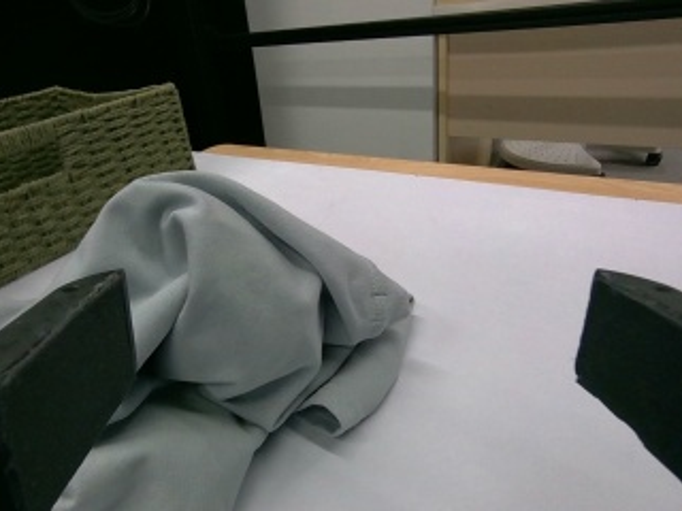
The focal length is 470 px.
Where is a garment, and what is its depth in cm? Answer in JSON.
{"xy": [224, 277], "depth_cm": 20.7}
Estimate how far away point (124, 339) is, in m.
0.087
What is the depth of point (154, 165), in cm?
50.4
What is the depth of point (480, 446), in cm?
20.8
